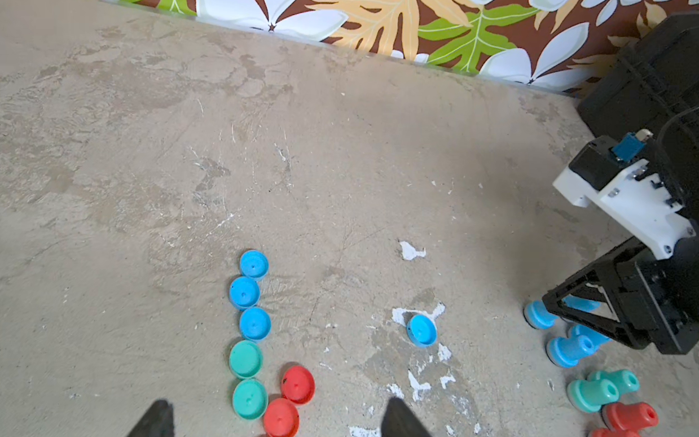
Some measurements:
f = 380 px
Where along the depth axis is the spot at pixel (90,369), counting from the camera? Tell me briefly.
Depth: 24.4 cm.
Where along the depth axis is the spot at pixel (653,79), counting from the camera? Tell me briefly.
Depth: 63.0 cm.
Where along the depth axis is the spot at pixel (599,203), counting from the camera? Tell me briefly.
Depth: 34.2 cm.
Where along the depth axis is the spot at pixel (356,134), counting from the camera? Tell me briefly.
Depth: 49.0 cm.
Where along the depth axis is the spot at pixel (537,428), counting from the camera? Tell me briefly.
Depth: 37.3 cm.
